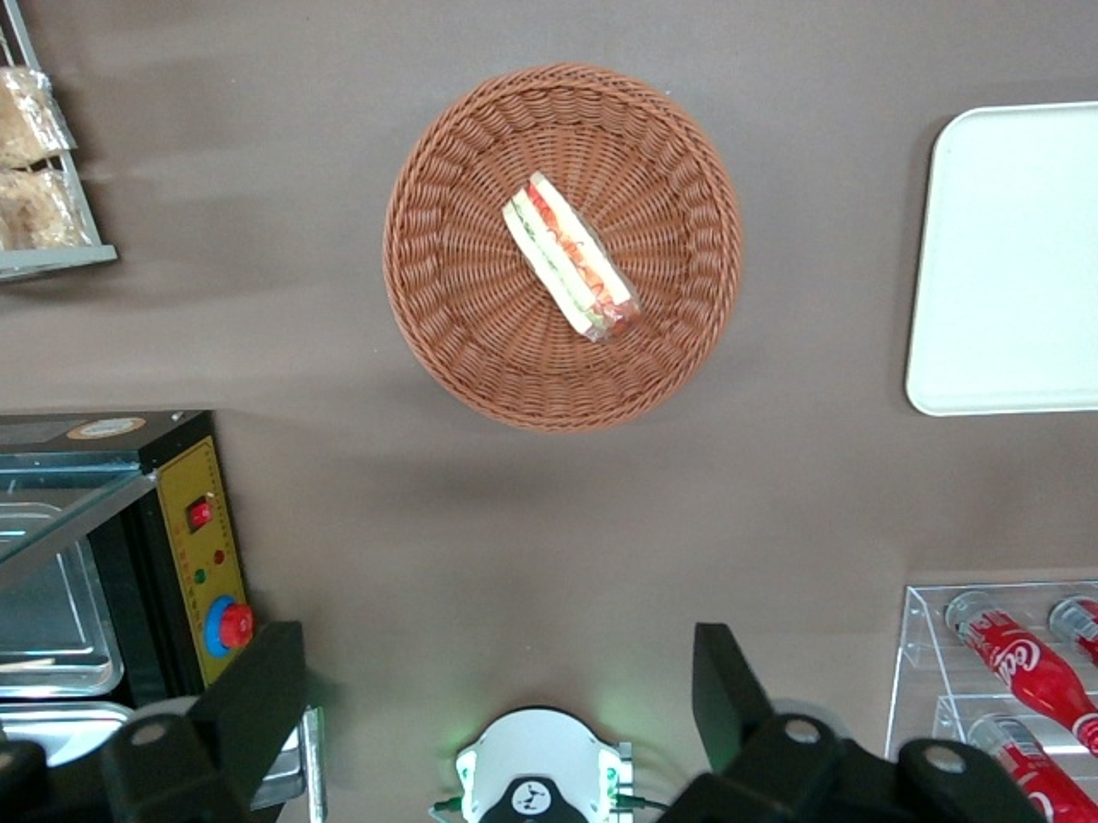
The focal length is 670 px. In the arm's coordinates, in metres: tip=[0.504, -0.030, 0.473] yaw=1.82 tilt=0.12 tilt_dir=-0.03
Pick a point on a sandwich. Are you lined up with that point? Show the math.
Sandwich: at (572, 258)
Where the gripper would land: (553, 336)
Offset right in the picture ≈ 0.016 m
Offset up in the picture ≈ 0.073 m
Picture right, in the arm's axes = (cos(yaw), sin(yaw)) = (cos(1.82), sin(1.82)) = (-0.247, 0.969)
Picture up, in the arm's axes = (-sin(yaw), cos(yaw)) = (-0.969, -0.247)
Move = offset right × picture right + offset up × picture up = 0.016 × (-0.247, 0.969) + 0.073 × (-0.969, -0.247) = (-0.075, -0.003) m
Goal = tip + move = (0.504, -0.030) + (-0.075, -0.003) = (0.429, -0.033) m
Length of the move = √((-0.075)² + (-0.003)²) = 0.075 m
Lined up (within 0.02 m)? 0.075 ≥ 0.02, so no
